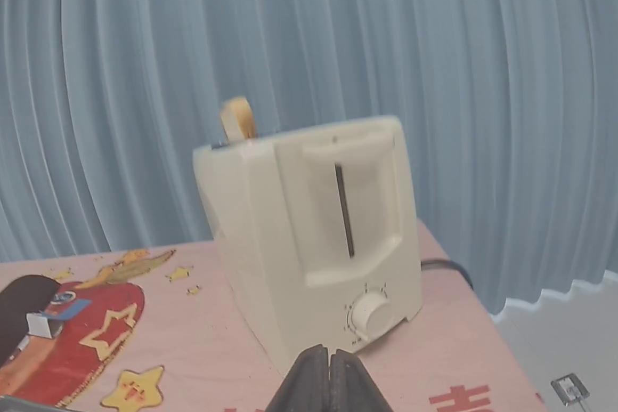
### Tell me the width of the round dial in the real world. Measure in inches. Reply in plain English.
The width of the round dial is 1.2 inches.

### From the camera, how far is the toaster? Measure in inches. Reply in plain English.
From where the picture was taken, the toaster is about 6.1 inches away.

